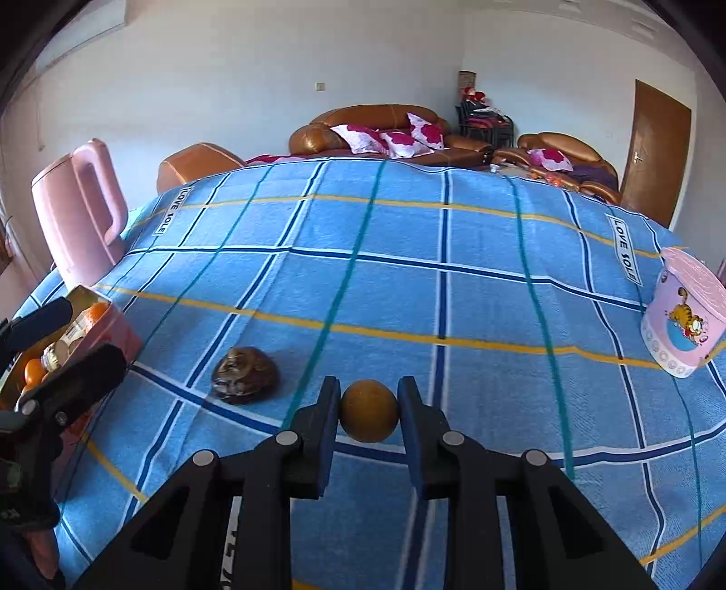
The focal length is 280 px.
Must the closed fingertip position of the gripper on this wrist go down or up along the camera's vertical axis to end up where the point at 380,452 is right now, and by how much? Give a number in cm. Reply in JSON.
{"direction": "down", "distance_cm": 3.2}

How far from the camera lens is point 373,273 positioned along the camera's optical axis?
0.736 ft

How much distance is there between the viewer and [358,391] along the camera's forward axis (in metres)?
0.11

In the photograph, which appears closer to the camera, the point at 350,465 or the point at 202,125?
the point at 350,465

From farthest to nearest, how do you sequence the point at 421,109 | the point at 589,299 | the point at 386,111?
the point at 421,109 → the point at 386,111 → the point at 589,299

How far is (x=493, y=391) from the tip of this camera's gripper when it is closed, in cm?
7.4

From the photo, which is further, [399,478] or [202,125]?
[202,125]

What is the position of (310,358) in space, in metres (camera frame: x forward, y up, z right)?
(0.171, -0.029, -0.035)

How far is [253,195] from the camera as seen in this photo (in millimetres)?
307

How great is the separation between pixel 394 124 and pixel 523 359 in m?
2.90

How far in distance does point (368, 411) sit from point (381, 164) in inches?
11.28

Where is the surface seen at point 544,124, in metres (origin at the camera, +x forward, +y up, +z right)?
(2.477, 2.478, 2.346)

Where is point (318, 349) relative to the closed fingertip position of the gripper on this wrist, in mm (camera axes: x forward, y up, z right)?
(47, 13, -32)

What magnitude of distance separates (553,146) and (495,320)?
11.873ft

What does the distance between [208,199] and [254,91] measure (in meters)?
2.23

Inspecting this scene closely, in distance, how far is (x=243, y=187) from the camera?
0.32m

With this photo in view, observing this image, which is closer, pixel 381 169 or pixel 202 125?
pixel 381 169

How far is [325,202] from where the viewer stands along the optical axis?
0.918 feet

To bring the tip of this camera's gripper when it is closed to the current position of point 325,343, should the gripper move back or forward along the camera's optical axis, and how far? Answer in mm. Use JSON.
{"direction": "forward", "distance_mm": 50}

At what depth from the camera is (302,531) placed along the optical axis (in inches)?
3.76

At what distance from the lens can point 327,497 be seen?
109mm

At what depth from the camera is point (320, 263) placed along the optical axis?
0.23 meters

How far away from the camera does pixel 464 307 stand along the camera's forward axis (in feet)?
0.64

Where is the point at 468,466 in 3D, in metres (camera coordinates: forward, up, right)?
(0.062, -0.041, 0.027)

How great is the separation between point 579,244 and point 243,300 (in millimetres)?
326

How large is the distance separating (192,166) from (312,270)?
110.6 cm

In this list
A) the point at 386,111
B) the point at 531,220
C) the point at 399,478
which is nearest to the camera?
the point at 399,478
